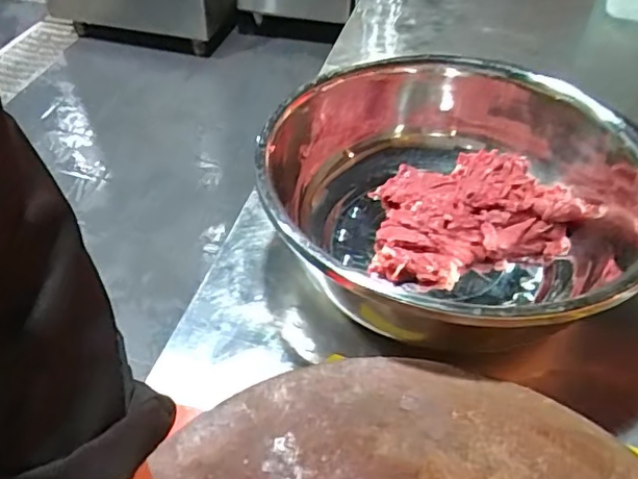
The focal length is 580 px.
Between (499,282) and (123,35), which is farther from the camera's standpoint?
(123,35)

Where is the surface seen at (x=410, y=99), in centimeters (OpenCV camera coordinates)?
(11.1, -17.0, 71.2)

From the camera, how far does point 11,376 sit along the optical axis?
0.901ft

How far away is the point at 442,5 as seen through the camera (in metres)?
1.12

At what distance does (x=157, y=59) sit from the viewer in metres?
2.37

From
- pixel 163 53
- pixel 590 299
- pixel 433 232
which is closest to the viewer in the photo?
pixel 590 299

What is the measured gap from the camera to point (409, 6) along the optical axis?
3.521 ft

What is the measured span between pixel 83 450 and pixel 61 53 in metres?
2.53

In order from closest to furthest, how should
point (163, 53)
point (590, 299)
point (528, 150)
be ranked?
point (590, 299) → point (528, 150) → point (163, 53)

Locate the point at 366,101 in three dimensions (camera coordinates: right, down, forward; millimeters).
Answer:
(56, -162, 686)

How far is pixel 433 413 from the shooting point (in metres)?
0.44

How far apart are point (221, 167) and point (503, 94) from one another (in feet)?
4.61

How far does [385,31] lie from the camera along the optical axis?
1.05m

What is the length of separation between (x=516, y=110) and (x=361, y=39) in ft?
1.49

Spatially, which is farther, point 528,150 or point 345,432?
point 528,150

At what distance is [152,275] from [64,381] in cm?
149.2

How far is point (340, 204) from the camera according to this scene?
0.68 metres

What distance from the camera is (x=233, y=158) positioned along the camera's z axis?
195.2cm

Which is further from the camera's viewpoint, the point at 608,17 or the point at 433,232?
the point at 608,17

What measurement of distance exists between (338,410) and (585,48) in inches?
35.95

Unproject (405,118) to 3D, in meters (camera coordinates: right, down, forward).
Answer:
(0.106, -0.149, 0.718)

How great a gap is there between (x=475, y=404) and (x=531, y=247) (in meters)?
0.27

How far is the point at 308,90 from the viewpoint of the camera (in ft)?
2.08
